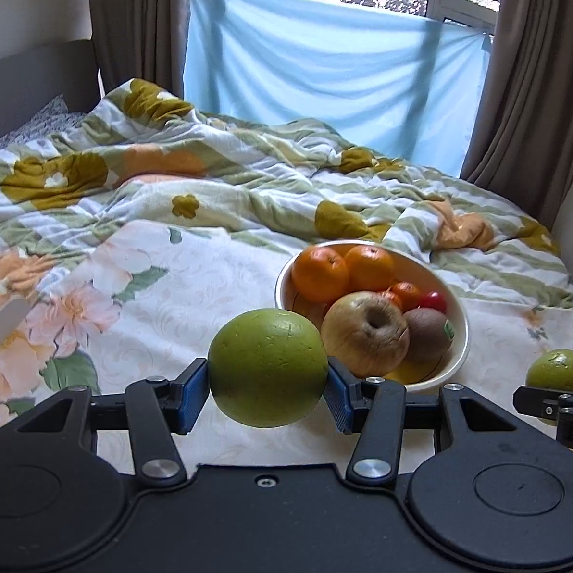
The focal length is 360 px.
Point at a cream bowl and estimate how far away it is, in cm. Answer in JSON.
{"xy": [461, 352], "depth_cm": 28.6}
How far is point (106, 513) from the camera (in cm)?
4.6
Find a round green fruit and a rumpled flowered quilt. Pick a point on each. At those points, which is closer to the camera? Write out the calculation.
Round green fruit: at (267, 367), depth ~ 11.9 cm
Rumpled flowered quilt: at (180, 179), depth ~ 82.5 cm
Comparison: 11.9 < 82.5
Answer: round green fruit
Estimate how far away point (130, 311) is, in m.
0.336
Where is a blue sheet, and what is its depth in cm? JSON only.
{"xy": [329, 73], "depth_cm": 128.7}
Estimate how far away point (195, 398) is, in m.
0.116
